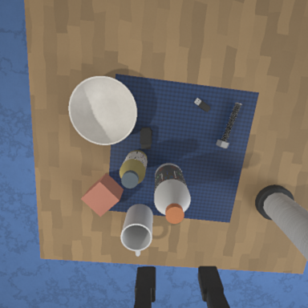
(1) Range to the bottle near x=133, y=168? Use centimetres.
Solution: 38.8cm
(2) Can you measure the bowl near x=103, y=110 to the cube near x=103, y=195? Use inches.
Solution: 7.4in
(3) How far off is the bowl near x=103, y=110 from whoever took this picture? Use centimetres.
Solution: 47.0cm
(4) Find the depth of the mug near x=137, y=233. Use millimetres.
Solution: 514mm
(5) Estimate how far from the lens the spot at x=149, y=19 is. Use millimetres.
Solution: 428mm
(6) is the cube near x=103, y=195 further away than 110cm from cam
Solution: no
